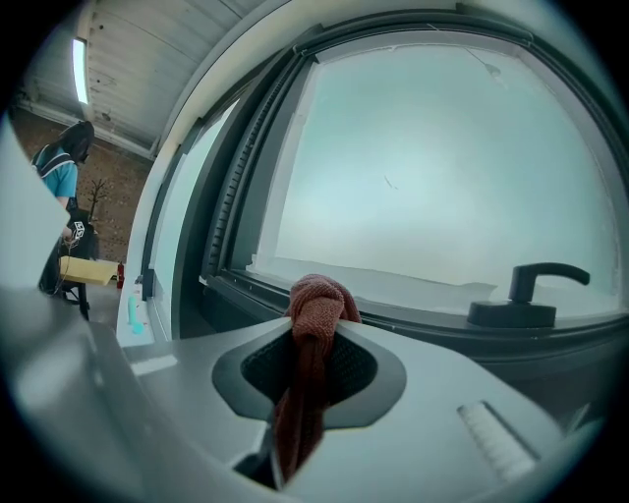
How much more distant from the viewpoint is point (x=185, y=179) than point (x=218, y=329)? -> 653 mm.
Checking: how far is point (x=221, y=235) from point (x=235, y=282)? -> 84 mm.
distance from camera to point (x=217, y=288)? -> 183 mm.
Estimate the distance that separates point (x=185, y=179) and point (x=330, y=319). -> 1369 mm.
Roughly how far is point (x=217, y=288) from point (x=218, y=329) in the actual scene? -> 78 mm.
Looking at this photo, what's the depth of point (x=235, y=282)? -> 198 mm.
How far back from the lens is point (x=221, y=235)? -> 222 mm.
